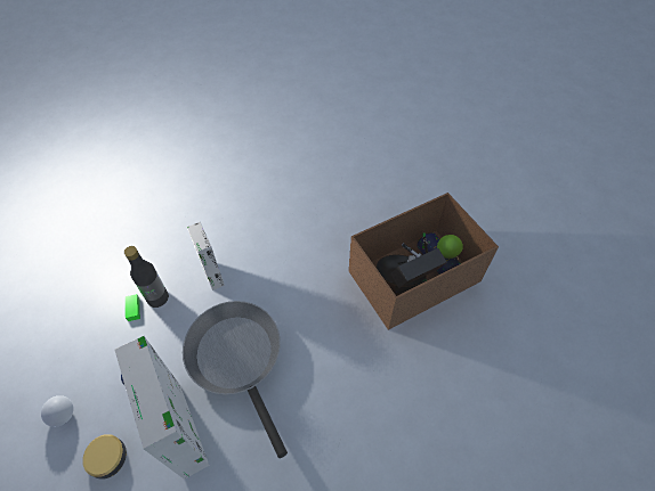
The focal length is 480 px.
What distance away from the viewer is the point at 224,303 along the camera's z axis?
123.9cm

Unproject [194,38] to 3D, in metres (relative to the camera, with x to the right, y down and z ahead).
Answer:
(-0.576, -0.899, 2.003)

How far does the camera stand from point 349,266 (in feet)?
4.327

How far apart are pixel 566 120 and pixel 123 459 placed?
1703 mm

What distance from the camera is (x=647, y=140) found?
1.643 m

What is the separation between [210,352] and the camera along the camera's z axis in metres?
1.208

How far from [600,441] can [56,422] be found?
1.208 metres

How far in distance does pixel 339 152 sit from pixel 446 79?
0.575 metres

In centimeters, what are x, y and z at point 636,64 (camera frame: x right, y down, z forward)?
(119.9, -70.7, 188.3)

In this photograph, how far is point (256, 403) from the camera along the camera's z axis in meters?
1.093

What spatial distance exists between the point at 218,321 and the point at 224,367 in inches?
4.89

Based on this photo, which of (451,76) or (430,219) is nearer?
(430,219)

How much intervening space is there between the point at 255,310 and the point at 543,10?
6.148 feet

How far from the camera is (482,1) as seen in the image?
2154mm

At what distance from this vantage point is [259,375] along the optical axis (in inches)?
46.34

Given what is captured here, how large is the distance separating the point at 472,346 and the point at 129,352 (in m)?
0.807

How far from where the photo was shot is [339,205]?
1.481 metres

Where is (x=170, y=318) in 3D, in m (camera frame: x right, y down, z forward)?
(-0.417, 0.193, 1.263)

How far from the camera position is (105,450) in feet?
3.440
